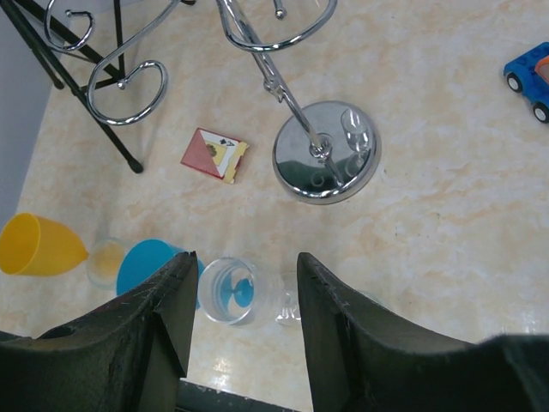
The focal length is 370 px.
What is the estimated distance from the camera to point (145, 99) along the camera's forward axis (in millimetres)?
684

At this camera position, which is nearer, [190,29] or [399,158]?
[399,158]

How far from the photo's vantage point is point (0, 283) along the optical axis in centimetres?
69.8

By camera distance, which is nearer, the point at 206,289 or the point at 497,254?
the point at 206,289

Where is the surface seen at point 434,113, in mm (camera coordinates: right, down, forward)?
(202, -117, 481)

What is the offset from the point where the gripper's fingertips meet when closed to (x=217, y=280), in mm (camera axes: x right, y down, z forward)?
(-42, 48, 196)

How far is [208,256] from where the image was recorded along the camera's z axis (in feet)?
1.782

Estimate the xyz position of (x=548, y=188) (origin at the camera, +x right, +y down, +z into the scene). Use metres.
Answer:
(0.296, -0.019, 0.414)

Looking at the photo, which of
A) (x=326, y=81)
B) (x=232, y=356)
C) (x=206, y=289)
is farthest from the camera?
(x=326, y=81)

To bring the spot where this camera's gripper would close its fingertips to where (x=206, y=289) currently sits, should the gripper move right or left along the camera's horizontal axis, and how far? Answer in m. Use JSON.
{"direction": "left", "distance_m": 0.050}

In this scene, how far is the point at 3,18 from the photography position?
76.4cm

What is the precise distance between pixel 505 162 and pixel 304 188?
0.772 feet

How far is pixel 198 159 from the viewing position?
573 mm

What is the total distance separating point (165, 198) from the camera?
60.2 centimetres

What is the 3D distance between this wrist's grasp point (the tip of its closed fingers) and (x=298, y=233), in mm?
357

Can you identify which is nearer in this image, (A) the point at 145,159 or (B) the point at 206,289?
(B) the point at 206,289

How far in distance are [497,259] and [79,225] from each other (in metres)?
0.649

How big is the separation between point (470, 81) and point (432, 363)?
1.702ft

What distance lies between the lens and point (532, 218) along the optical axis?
412 millimetres

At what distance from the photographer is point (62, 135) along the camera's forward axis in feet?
2.462

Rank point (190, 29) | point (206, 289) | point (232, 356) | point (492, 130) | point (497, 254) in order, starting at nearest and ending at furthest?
point (206, 289), point (497, 254), point (492, 130), point (232, 356), point (190, 29)

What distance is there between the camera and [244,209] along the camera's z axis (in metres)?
0.542

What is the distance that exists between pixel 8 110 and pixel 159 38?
38.3cm

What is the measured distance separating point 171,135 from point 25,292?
406 mm

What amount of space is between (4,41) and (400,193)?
86.9cm

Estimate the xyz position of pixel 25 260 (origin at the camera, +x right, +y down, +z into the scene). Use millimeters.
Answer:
(-339, 74, 481)

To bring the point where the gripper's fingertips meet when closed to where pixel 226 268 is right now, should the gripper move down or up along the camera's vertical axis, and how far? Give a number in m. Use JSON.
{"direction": "down", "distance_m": 0.037}
